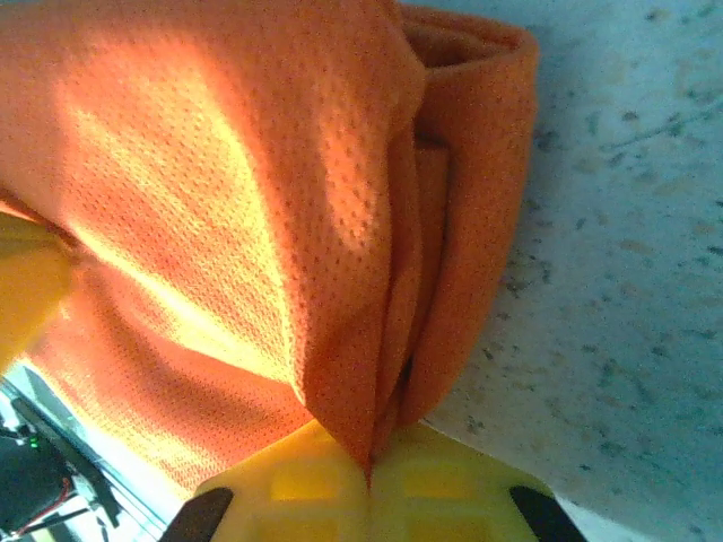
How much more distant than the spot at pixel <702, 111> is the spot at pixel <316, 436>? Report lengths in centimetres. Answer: 3.0
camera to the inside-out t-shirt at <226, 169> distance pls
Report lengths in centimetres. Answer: 7.3
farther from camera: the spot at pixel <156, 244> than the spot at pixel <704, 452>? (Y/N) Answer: Y
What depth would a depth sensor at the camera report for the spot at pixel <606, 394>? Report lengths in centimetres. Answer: 7.0
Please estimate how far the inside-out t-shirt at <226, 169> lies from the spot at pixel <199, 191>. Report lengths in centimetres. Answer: 0.9
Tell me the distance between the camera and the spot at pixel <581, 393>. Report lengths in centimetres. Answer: 7.3
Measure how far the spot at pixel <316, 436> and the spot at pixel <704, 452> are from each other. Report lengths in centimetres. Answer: 6.1
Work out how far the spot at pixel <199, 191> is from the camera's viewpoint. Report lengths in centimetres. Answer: 7.9
